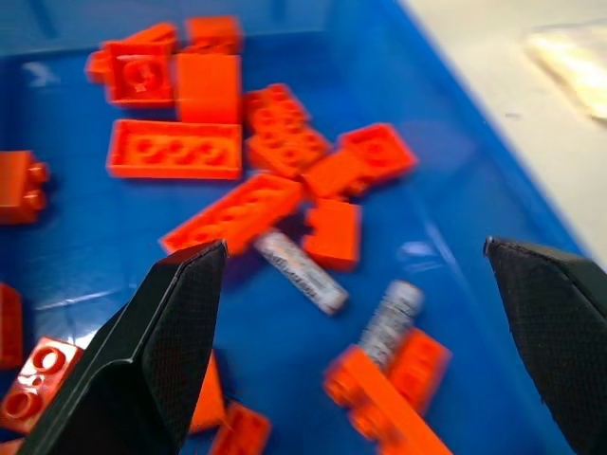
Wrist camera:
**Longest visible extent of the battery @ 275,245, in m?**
about 0.048m

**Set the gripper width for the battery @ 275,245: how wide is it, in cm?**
about 1.3cm

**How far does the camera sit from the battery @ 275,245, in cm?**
about 17.1cm

